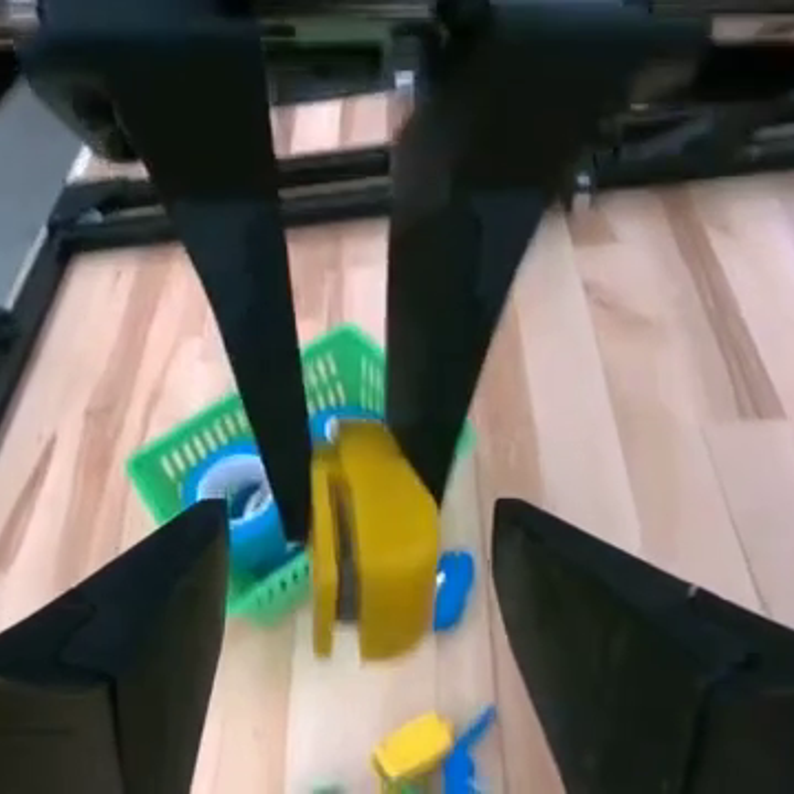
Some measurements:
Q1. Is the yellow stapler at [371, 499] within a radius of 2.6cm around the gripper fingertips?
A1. Yes

